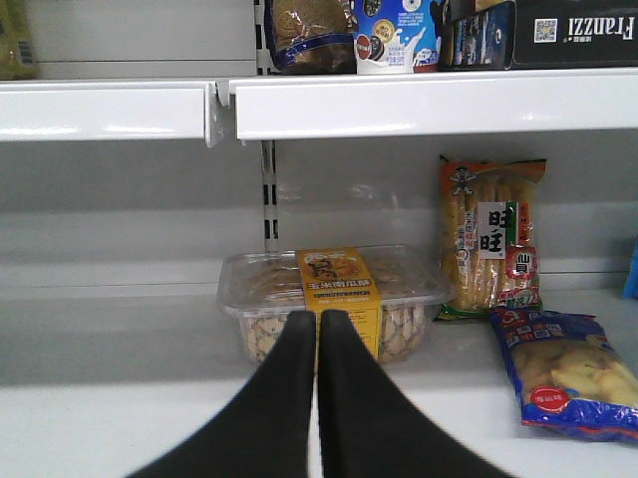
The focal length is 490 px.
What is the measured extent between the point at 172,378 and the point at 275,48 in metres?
0.36

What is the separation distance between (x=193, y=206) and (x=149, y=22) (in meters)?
0.23

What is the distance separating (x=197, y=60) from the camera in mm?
598

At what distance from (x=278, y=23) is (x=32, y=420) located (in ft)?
1.46

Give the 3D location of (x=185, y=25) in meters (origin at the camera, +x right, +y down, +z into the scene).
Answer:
(-0.157, -0.238, 0.588)

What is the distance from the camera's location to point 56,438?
1.421 ft

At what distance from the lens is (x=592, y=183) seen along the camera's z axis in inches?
25.65

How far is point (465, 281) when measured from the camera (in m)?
0.60

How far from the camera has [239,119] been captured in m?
0.26

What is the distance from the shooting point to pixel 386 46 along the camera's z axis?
37.8cm

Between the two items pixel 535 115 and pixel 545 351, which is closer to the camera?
pixel 535 115

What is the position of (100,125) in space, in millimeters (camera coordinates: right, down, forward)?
(-123, -56, 281)

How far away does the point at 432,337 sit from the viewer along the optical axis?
1.877 feet

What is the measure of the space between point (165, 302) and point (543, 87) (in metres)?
0.56

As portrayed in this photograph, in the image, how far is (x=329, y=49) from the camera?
49.7cm

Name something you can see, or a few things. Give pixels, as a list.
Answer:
- clear biscuit box (333, 298)

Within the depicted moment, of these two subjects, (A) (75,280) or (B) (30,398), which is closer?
(B) (30,398)
